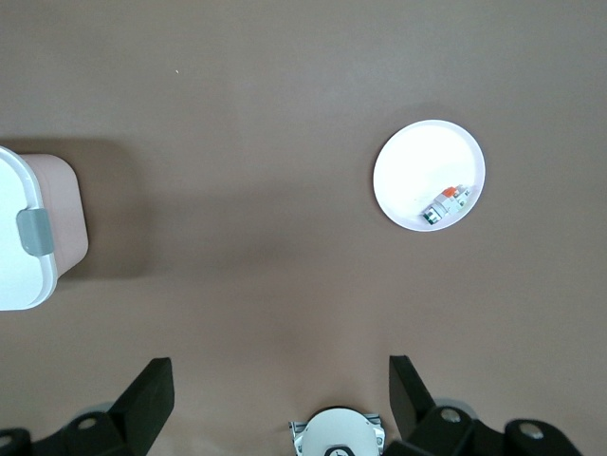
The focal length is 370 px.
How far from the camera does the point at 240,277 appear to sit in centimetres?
67.7

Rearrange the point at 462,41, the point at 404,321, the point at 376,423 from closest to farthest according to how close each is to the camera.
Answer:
1. the point at 462,41
2. the point at 404,321
3. the point at 376,423

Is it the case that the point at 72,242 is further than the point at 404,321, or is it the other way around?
the point at 404,321

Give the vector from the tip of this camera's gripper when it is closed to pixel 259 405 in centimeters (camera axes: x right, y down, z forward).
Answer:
(-8.5, 30.3, 59.0)

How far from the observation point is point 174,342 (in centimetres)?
71.6

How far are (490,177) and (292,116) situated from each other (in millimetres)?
351

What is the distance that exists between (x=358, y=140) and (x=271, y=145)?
14.4cm

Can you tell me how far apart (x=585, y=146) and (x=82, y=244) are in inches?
34.29

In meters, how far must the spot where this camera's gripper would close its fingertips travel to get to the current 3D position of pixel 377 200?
0.49

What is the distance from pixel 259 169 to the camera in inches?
24.56

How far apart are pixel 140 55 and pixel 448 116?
1.652ft

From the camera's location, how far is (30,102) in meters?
0.60

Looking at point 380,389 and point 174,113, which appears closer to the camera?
point 174,113

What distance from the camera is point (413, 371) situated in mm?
133

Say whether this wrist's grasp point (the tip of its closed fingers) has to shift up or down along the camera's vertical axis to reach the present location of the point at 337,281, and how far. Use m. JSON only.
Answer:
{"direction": "down", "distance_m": 0.036}

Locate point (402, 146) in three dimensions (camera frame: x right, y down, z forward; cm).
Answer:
(16.1, -13.7, 60.7)

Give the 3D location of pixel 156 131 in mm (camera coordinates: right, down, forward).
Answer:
(-248, -163, 609)

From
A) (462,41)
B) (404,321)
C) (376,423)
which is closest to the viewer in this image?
(462,41)

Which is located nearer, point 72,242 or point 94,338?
point 72,242

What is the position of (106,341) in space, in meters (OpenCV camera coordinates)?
(-0.393, 0.221, 0.719)

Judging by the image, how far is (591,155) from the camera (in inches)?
24.00

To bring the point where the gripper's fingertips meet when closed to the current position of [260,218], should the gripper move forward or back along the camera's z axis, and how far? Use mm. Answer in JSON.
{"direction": "forward", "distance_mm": 483}

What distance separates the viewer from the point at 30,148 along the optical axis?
0.62m

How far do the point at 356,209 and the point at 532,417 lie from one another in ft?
1.91

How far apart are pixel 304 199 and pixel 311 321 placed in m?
0.24

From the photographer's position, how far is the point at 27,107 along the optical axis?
60.1 centimetres

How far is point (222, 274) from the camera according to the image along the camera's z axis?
2.217 ft
